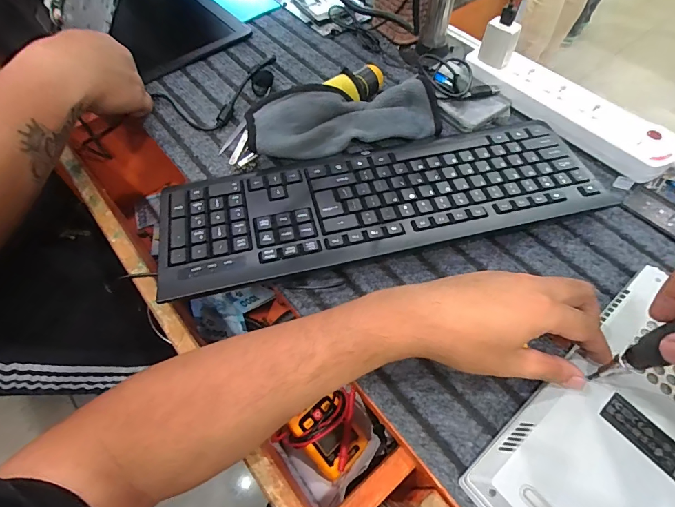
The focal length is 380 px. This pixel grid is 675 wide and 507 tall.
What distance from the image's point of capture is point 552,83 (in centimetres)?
46.5

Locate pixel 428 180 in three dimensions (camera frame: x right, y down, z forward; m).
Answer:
(0.095, -0.076, 0.398)

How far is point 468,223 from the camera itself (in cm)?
36.8

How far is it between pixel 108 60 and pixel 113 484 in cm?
37.3

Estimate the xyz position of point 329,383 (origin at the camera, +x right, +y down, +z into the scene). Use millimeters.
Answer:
(-5, 88, 259)

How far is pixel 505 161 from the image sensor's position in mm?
412

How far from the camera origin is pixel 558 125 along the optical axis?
17.80 inches

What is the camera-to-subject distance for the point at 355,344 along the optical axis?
0.25 m

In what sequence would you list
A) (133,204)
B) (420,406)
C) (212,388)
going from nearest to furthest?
1. (212,388)
2. (420,406)
3. (133,204)

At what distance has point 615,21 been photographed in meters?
1.91

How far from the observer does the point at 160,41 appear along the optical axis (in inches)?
46.66

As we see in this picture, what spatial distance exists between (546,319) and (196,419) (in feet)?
0.76

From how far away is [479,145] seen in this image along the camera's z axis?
1.409ft

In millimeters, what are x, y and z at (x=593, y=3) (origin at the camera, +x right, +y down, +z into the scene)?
(1226, -1196, 1833)

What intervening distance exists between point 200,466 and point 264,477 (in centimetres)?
5.5

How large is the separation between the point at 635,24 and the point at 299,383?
2555 millimetres

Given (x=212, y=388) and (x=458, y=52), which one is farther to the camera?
(x=458, y=52)

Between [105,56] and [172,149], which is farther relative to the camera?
[172,149]

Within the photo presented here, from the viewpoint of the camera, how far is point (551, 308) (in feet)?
0.81

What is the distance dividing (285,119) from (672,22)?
2.68 meters

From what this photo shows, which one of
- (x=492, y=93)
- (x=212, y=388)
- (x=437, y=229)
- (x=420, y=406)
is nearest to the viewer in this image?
(x=212, y=388)

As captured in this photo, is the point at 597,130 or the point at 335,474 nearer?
the point at 335,474

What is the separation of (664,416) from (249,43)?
633 millimetres
